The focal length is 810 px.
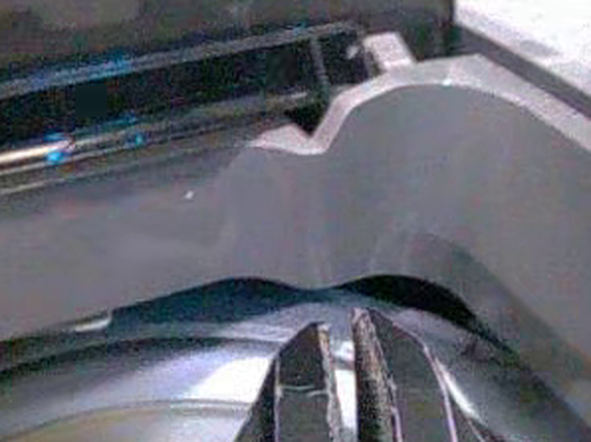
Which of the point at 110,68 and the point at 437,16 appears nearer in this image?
the point at 110,68

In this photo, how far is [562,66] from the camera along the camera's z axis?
0.291m

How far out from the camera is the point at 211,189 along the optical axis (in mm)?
297

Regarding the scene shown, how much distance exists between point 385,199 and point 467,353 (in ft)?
0.289

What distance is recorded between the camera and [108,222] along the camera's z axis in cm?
28.9

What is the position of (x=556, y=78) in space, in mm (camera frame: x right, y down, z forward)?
(89, -49, 285)

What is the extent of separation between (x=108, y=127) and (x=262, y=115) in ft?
0.189

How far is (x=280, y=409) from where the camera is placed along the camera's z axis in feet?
0.283

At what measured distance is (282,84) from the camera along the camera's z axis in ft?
1.006

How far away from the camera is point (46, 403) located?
0.371 metres

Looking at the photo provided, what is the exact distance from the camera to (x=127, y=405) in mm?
386

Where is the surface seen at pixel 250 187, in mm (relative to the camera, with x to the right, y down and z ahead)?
(-17, -12, 301)

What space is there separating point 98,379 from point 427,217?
0.573 feet

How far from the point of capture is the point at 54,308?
298 millimetres

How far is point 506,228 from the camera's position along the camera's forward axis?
296mm

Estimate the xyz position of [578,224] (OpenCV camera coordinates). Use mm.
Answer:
(91, 1, 267)

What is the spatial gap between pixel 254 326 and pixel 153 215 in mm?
101

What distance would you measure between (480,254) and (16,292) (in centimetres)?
17.3

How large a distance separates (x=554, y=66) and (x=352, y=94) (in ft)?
0.232
